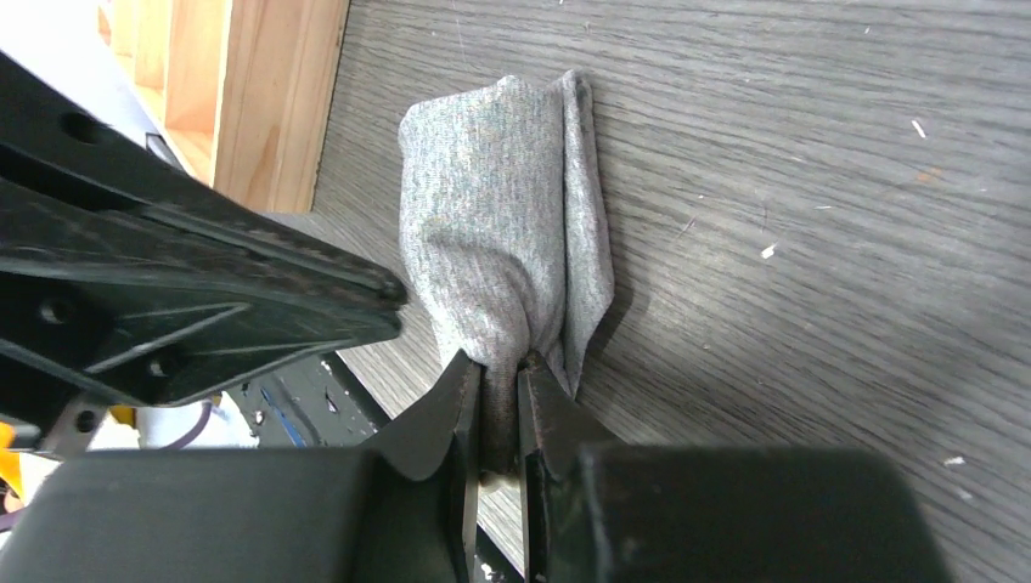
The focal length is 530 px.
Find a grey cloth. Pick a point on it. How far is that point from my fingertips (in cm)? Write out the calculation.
Where the fingertips would meet: at (498, 362), depth ≈ 14.9 cm
Grey cloth: at (502, 209), depth ≈ 13.1 cm
Ahead = object depth - fingertip depth = 13.1 - 14.9 = -1.8 cm
Right of the fingertips ≈ 0.1 cm
Down from the fingertips ≈ -4.0 cm
Total distance = sqrt(ahead^2 + right^2 + down^2) = sqrt((-1.8)^2 + 0.1^2 + (-4.0)^2) = 4.4 cm
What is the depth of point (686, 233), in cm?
12.6
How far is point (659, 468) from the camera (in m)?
0.04
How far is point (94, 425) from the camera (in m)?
0.14
